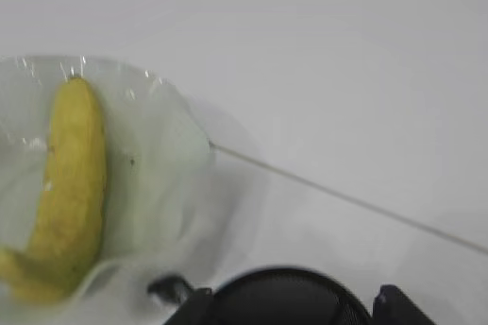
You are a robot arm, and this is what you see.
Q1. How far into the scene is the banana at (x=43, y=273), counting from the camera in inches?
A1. ~9.5 in

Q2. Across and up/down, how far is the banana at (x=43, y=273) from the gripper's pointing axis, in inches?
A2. Left: 5.0 in, then down: 2.4 in

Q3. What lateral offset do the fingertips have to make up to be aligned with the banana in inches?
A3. Left: 5.0 in

